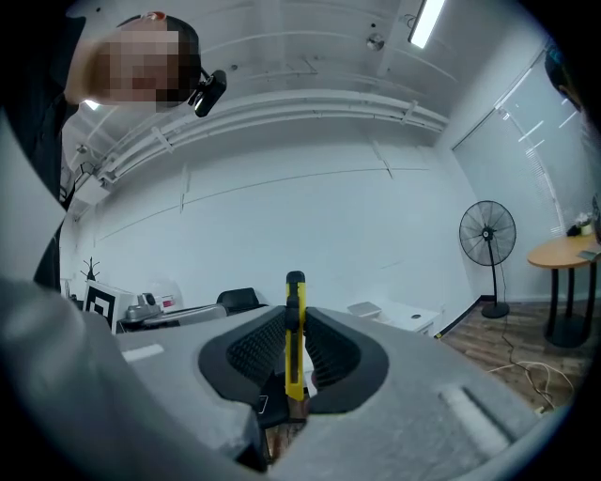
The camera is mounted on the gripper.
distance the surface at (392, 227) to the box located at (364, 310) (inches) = 33.4
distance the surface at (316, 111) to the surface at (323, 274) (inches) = 63.4
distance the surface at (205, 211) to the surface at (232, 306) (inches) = 37.8
